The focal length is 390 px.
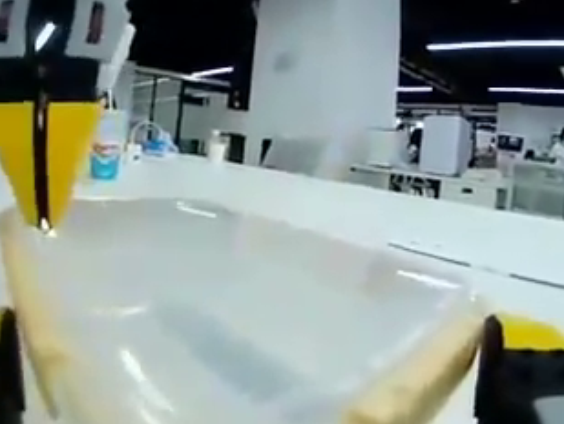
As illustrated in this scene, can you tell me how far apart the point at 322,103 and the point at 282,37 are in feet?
2.883

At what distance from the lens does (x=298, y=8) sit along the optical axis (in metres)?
3.250

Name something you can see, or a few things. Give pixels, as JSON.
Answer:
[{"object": "clear glossy plastic storage box", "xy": [247, 357]}]

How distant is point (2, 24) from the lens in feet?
0.362

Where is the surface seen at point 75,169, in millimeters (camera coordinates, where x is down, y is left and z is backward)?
(-13, 73, -122)

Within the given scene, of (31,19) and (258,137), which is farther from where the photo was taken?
(258,137)

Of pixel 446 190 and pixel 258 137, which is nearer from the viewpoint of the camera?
pixel 446 190

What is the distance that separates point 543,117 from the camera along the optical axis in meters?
4.749

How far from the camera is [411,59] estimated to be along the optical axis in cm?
485.8

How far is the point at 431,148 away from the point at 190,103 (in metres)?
3.814

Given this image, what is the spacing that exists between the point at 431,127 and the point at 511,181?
0.730m

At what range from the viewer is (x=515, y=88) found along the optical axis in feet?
15.736

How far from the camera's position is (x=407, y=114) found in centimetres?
552.4

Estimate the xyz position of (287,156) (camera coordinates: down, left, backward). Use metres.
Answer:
(-0.331, -0.034, -2.285)

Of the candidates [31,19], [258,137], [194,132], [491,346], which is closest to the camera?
[491,346]

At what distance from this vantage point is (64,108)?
12.1 cm

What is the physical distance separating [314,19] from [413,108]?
2.909 metres

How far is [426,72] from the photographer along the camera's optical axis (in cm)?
495.1
